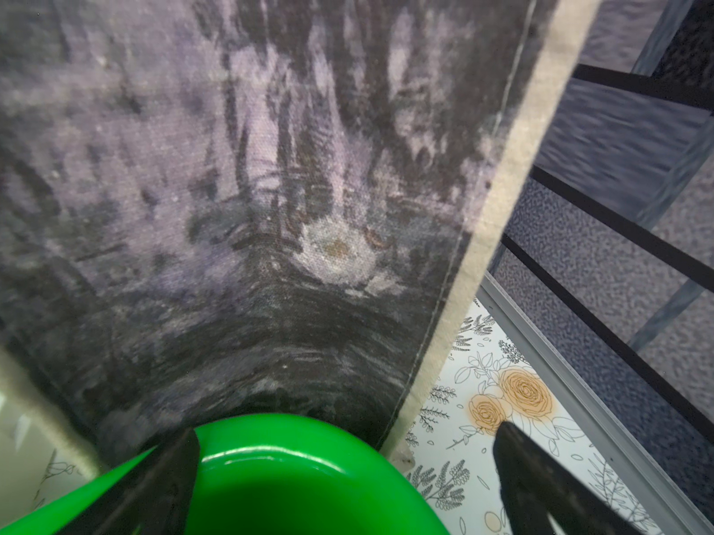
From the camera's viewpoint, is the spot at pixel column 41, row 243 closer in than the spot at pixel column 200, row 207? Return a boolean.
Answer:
true
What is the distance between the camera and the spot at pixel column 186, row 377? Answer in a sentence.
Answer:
The depth of the spot at pixel column 186, row 377 is 11.9 centimeters.
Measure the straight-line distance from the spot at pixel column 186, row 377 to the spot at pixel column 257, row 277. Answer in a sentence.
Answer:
The spot at pixel column 186, row 377 and the spot at pixel column 257, row 277 sit about 4.8 centimeters from each other.
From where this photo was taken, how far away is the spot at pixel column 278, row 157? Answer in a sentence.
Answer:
In this image, the depth of the spot at pixel column 278, row 157 is roughly 9.6 centimeters.
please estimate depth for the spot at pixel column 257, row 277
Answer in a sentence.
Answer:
The range from the camera to the spot at pixel column 257, row 277 is 12.0 centimeters.
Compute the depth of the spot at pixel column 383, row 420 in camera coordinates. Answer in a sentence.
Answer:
In this image, the depth of the spot at pixel column 383, row 420 is roughly 16.1 centimeters.
